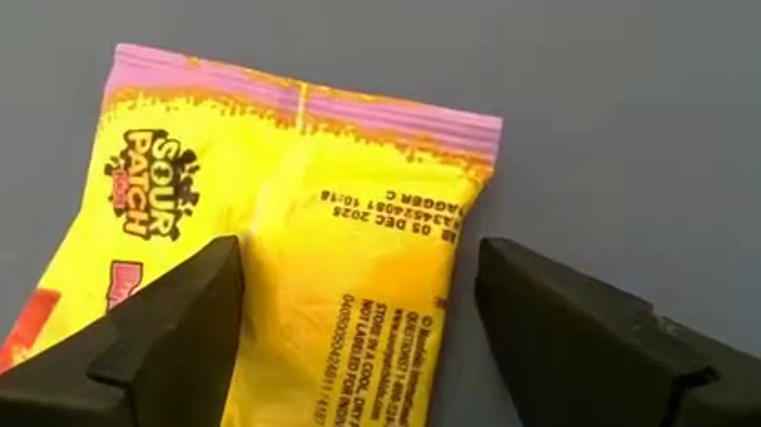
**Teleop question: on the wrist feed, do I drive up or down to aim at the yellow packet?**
up

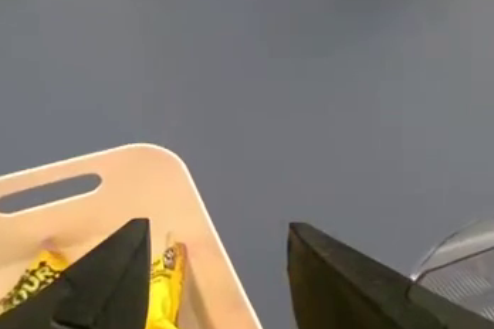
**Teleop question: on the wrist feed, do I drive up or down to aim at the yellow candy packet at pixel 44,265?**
down

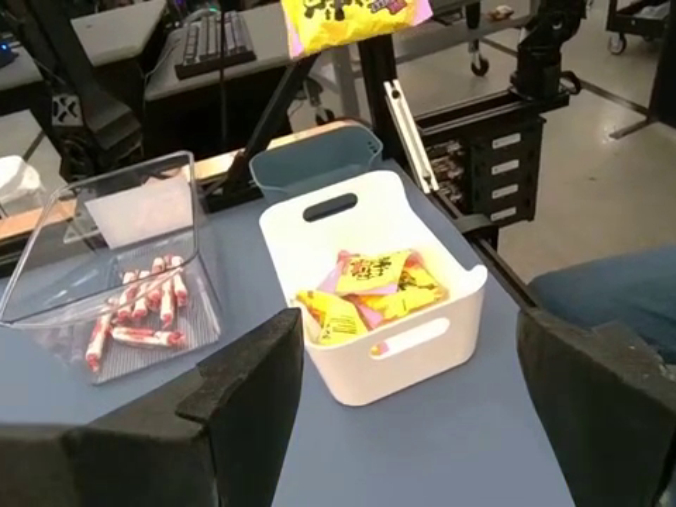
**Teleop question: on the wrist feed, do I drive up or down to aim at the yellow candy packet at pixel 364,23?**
up

